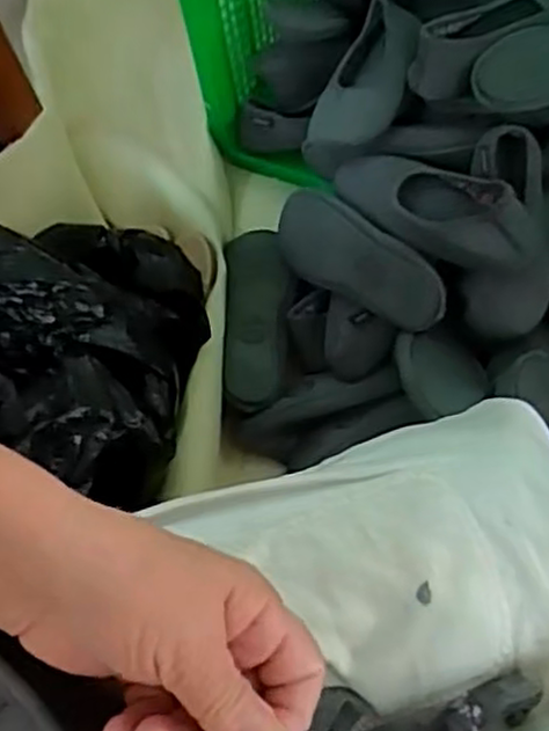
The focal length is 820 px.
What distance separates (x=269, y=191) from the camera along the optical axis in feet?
3.659

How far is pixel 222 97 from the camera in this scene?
105.0cm

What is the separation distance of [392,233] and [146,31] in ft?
2.348

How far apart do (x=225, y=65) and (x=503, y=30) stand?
1.086 ft

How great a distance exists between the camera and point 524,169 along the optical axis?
83.9 cm

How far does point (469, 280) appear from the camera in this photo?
86.3 cm

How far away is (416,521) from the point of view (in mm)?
391

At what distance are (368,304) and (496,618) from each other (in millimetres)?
507

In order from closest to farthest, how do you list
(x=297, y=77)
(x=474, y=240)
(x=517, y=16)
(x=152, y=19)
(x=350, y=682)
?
(x=350, y=682) → (x=474, y=240) → (x=517, y=16) → (x=297, y=77) → (x=152, y=19)

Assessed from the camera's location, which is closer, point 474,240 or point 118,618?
point 118,618

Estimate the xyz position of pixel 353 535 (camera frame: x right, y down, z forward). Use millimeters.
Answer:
(39, 82, 394)

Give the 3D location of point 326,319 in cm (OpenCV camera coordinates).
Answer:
(5.6, -5.0, 88.3)

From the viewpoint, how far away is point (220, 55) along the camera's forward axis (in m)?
1.010

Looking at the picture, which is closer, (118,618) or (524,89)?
(118,618)

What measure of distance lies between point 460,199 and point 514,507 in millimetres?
548

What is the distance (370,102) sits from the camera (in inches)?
36.75

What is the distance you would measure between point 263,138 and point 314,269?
24.1 cm

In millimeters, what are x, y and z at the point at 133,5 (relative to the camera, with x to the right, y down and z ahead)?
(-222, -573, 1340)

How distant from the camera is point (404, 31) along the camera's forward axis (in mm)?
972

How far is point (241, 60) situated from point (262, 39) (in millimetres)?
41

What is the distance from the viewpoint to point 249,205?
3.701ft

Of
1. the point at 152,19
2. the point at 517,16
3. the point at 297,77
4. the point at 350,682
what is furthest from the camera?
the point at 152,19

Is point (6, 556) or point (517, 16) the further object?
point (517, 16)
